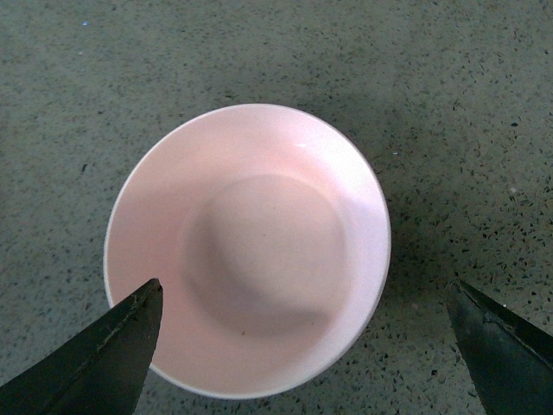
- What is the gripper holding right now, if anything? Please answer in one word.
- Nothing
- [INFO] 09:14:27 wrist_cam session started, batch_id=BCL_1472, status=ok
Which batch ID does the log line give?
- The batch ID in the log line is BCL_1472.
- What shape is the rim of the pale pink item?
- Round, like a circle
- Is pixel (x=18, y=44) more remote from the camera than the bowl at (x=251, y=251)? Return a boolean.
- True
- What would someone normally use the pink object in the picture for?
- It is normally used for holding or serving food.
